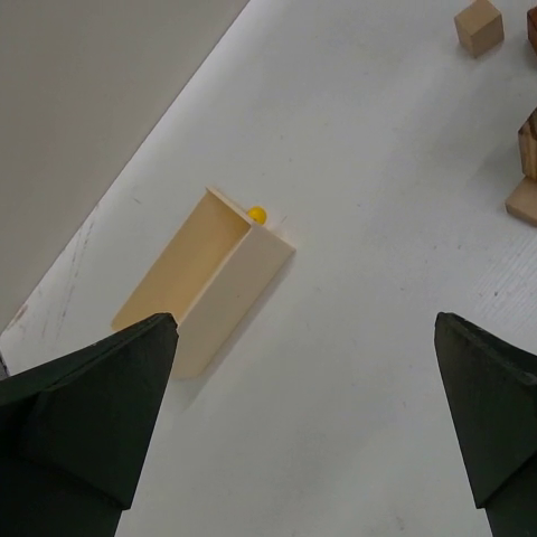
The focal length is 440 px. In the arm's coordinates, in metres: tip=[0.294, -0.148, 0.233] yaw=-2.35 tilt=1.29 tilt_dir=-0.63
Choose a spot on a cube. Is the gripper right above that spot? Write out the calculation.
Cube: at (480, 28)
Going straight down, the gripper lands at: (444, 386)
Offset right in the image ≈ 0.072 m
Offset up in the image ≈ 0.292 m
Image right, in the arm's axes = (cos(yaw), sin(yaw)) = (cos(-2.35), sin(-2.35)) = (-0.703, -0.711)
Image up, in the arm's axes = (-sin(yaw), cos(yaw)) = (0.711, -0.703)
Move = offset right × image right + offset up × image up = 0.072 × (-0.703, -0.711) + 0.292 × (0.711, -0.703) = (0.157, -0.256) m
Target = tip + move = (0.294, -0.148) + (0.157, -0.256) = (0.451, -0.404) m
Distance to move = √(0.157² + (-0.256)²) = 0.300 m
Lined up (within 0.02 m)? 0.300 ≥ 0.02, so no
